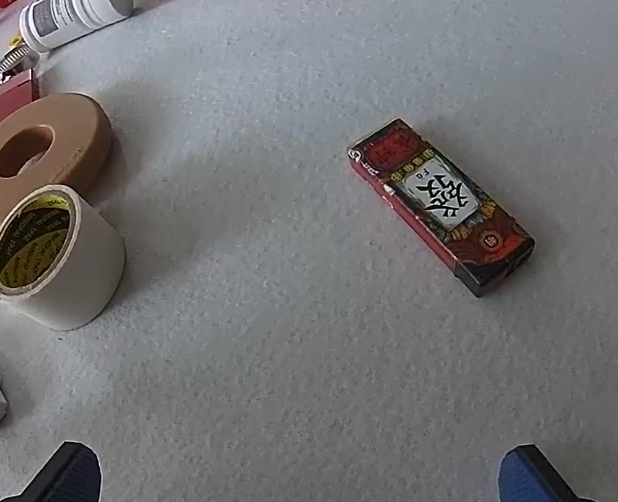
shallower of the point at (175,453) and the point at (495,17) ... the point at (175,453)
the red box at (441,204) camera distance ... 145 mm
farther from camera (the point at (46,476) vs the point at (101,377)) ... the point at (101,377)
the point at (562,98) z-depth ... 164 mm
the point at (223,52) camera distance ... 221 mm
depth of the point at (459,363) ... 133 mm
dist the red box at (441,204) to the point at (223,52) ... 140 mm
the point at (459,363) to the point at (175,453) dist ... 93 mm
